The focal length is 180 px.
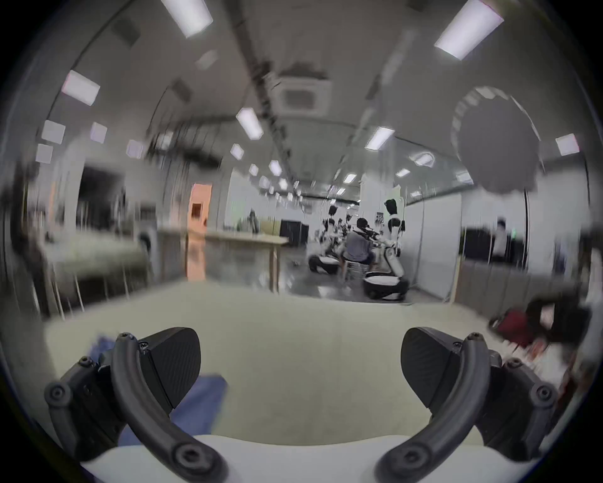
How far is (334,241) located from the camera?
153.81 inches

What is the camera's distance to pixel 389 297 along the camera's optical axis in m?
2.323

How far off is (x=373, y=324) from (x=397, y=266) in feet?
6.606

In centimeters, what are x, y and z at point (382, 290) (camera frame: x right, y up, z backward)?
(116.2, -69.9, -234.4)

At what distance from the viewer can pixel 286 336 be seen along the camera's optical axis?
25.56 inches

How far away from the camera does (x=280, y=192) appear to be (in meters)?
7.392

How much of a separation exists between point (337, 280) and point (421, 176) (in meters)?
5.772

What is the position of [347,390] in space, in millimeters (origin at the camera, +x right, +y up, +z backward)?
(122, -392, -357)

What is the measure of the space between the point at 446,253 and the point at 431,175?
210.54 inches

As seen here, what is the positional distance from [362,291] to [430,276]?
1.345 m

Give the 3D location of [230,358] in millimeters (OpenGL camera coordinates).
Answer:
(-230, -374, -465)

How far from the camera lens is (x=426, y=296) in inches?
94.60

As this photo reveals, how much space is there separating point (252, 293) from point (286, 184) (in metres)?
6.810

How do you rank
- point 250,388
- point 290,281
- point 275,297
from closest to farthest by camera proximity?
point 250,388
point 275,297
point 290,281

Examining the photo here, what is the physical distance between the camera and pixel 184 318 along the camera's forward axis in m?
0.662

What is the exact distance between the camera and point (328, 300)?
43.90 inches

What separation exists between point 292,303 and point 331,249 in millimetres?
3035

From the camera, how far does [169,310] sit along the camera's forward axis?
0.699 m

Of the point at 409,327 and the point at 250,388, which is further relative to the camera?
the point at 409,327

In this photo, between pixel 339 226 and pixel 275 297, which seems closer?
pixel 275 297

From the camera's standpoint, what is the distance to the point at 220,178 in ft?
21.823

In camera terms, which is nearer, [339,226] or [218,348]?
[218,348]

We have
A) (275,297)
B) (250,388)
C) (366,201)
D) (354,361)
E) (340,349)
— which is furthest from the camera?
(366,201)
